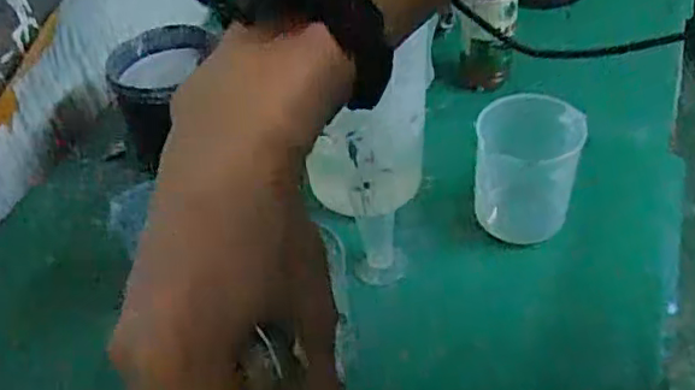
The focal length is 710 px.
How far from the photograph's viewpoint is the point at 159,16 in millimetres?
937

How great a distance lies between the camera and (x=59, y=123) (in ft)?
2.726

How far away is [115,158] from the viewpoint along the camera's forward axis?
0.796 m

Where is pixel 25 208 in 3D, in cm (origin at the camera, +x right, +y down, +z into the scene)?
(-34.8, 1.5, 76.4)

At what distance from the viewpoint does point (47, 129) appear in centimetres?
82.1

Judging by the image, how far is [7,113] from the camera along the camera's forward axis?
2.453ft

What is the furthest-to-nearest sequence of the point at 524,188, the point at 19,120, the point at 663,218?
the point at 19,120 → the point at 663,218 → the point at 524,188

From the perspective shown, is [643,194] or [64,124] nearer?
[643,194]

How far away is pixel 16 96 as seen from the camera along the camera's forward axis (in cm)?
76.2

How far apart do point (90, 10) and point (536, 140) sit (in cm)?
52.6

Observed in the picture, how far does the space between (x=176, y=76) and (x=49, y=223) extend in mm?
213

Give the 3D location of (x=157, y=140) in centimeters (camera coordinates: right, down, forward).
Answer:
(-20.2, -5.8, 75.2)

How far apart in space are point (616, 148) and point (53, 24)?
624 mm

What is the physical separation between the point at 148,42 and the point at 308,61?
0.555 m

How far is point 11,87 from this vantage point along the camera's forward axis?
2.461 ft

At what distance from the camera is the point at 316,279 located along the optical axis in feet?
0.964

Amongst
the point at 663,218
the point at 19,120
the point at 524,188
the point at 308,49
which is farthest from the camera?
the point at 19,120

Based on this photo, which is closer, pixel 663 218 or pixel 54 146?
pixel 663 218

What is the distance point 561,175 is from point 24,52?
0.564 metres

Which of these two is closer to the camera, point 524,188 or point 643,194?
point 524,188

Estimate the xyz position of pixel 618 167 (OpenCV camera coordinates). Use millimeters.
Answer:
(283, -28, 738)

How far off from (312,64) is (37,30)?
0.609 meters

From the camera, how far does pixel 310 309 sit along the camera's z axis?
0.293 m
